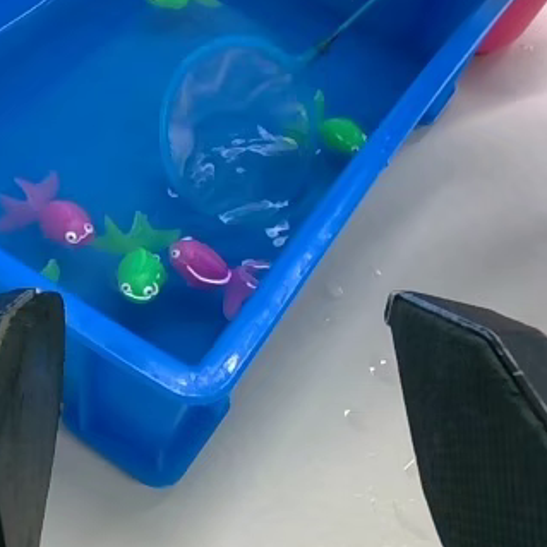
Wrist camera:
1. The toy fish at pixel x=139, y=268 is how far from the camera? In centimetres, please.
24.3
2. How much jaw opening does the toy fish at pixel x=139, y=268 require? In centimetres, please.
1.6
